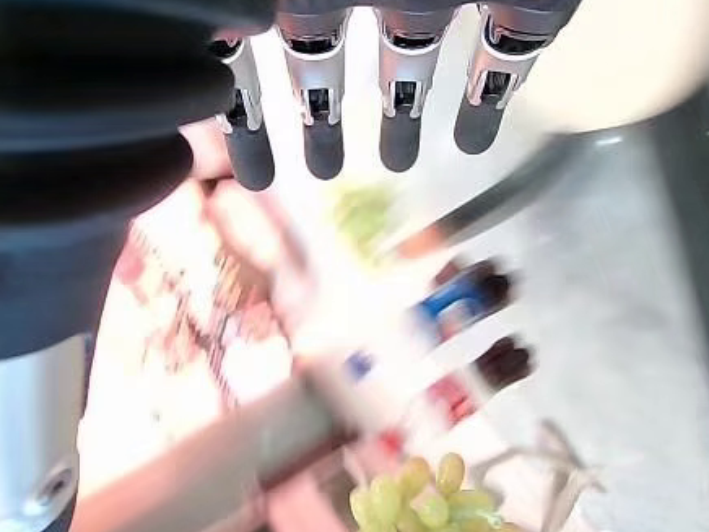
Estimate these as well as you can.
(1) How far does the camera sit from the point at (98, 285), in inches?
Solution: about 2.9 inches
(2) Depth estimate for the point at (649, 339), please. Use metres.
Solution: about 0.511 metres
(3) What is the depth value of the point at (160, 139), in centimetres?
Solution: about 6.7 centimetres
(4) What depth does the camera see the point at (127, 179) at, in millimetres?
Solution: about 65 millimetres
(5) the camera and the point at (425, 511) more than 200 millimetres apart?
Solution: yes
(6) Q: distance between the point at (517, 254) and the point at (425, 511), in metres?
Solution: about 0.392 metres
